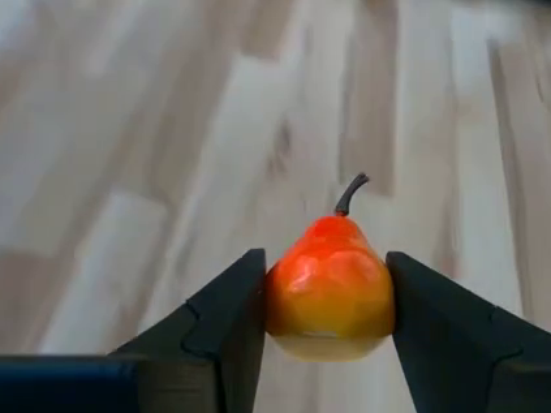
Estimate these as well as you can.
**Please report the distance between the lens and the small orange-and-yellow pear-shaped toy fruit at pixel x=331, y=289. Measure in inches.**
3.4 in

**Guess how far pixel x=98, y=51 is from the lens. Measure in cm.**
31.3 cm

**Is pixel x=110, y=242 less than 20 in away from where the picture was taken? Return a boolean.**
true

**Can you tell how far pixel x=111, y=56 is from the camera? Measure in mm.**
312 mm

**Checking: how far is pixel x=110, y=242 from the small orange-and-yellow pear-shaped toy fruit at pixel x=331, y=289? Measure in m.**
0.188 m

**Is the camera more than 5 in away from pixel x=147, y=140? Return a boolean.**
true

